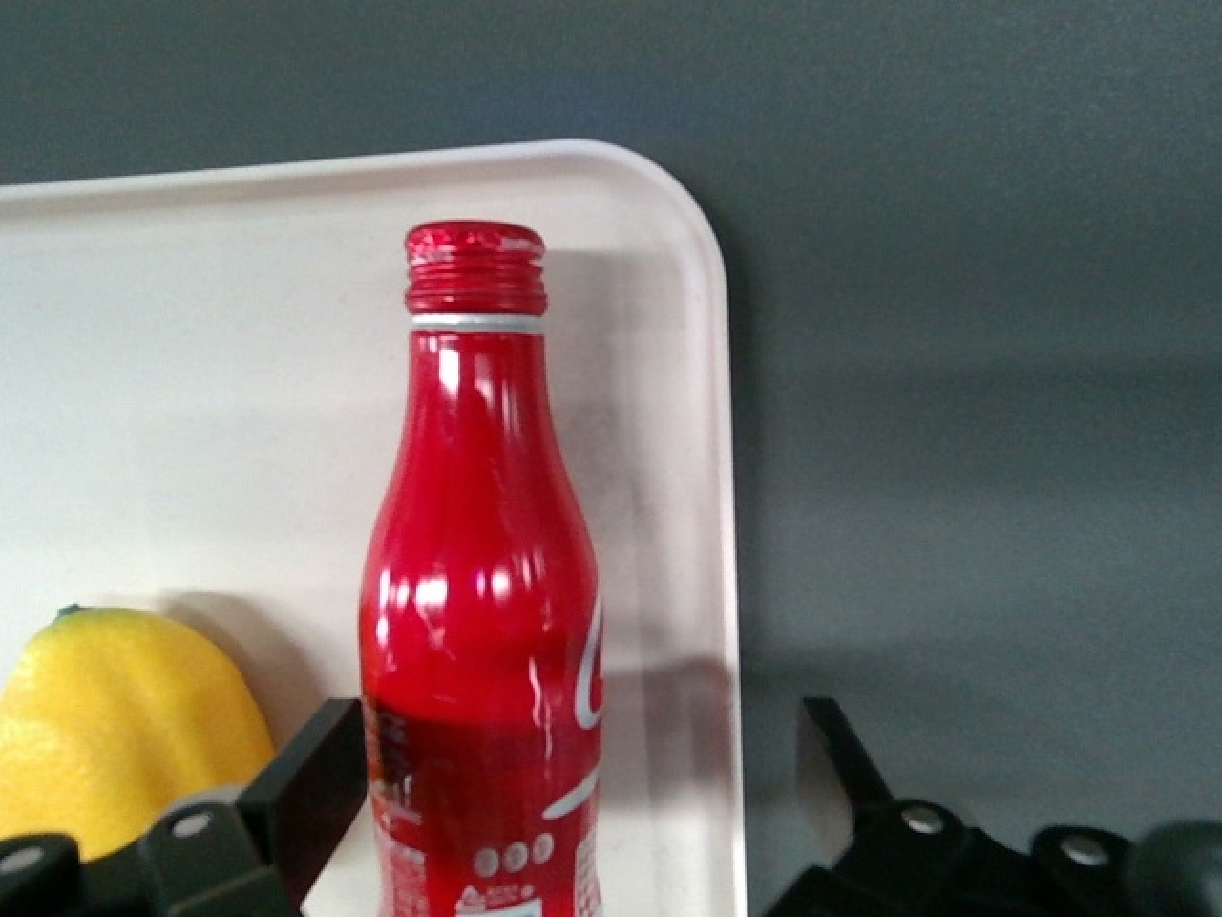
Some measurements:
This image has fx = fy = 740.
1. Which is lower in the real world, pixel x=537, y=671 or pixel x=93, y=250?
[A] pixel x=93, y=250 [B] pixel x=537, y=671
A
